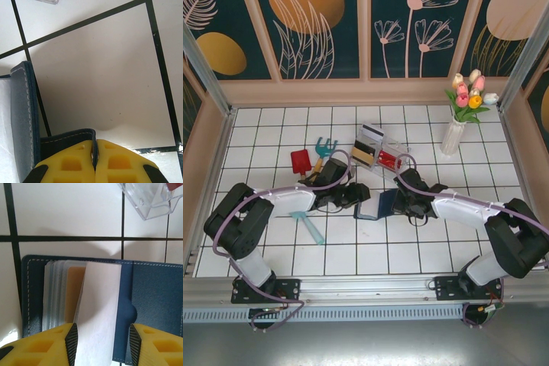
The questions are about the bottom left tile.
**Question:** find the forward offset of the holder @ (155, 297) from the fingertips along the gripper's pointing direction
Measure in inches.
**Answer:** 1.9 in

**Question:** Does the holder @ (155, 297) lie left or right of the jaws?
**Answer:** Right

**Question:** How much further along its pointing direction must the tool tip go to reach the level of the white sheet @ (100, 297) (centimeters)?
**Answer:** 2.2 cm

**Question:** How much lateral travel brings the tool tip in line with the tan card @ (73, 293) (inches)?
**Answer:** 0.8 in left

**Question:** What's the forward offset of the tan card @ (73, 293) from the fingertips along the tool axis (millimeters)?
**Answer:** 15 mm

